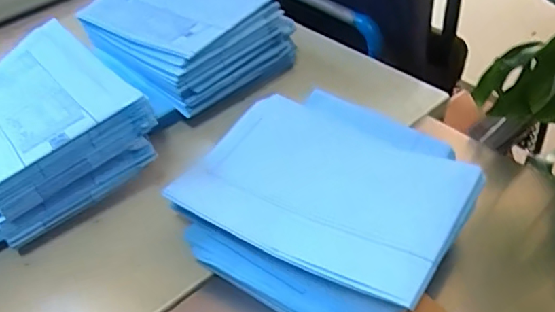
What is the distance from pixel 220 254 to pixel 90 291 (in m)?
0.161

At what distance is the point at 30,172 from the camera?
1.899ft

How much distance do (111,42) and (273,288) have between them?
0.526 m

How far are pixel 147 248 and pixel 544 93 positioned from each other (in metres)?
0.680

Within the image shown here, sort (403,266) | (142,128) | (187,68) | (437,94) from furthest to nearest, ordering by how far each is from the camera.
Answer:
(437,94)
(187,68)
(142,128)
(403,266)

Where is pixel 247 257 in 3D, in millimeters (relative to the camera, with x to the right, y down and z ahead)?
(-34, 112, 580)

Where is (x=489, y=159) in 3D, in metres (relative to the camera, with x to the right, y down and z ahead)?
(0.355, 0.007, 0.921)

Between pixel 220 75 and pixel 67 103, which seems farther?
pixel 220 75

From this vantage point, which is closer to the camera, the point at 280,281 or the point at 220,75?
the point at 280,281

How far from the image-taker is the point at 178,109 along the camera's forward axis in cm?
78.2

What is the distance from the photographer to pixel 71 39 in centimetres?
78.4

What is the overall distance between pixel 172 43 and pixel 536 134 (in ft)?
4.308

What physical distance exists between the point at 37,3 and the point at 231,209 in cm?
78.3

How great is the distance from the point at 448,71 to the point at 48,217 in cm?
72.6

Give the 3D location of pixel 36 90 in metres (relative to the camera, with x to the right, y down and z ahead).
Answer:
(-0.328, -0.089, 0.707)

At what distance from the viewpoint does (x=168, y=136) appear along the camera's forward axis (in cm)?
81.6

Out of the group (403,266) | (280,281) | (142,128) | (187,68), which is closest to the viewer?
(403,266)

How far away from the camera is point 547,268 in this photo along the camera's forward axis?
980 millimetres

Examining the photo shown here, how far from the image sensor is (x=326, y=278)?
52.6 centimetres

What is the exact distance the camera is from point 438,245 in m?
0.519

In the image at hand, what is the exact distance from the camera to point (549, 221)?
3.108ft

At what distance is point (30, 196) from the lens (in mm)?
592

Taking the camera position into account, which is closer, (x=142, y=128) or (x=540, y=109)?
(x=142, y=128)
